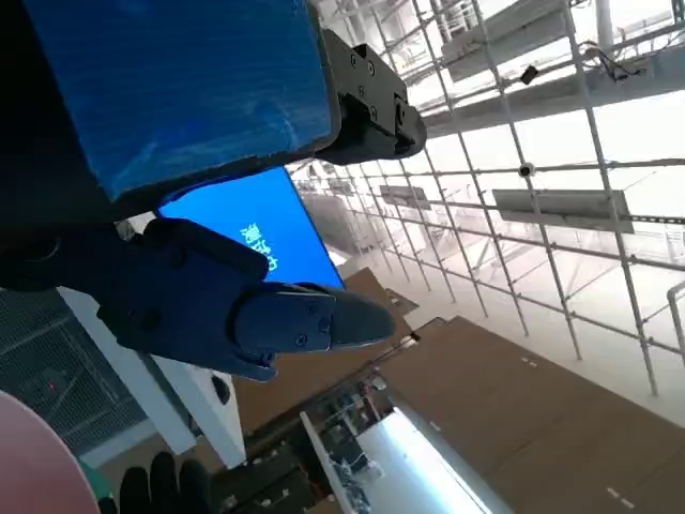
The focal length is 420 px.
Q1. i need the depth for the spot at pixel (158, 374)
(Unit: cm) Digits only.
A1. 96.4

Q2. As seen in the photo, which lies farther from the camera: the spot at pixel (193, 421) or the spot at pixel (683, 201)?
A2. spot at pixel (683, 201)

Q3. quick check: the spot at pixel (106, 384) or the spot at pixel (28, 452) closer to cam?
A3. spot at pixel (28, 452)

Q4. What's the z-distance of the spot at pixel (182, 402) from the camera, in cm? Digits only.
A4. 97.5

